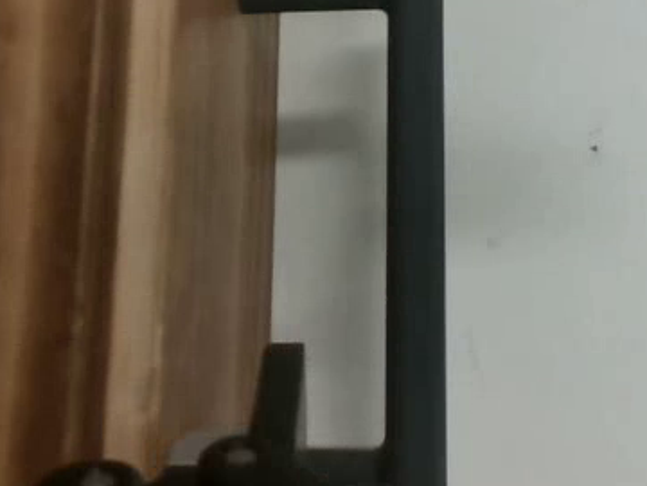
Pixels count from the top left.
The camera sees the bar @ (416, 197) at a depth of 27.6 centimetres.
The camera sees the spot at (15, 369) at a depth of 21.4 centimetres.
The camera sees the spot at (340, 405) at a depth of 34.0 centimetres.
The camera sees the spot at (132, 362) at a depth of 22.5 centimetres.
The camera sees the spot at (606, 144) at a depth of 34.1 centimetres.
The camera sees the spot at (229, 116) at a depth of 29.1 centimetres.
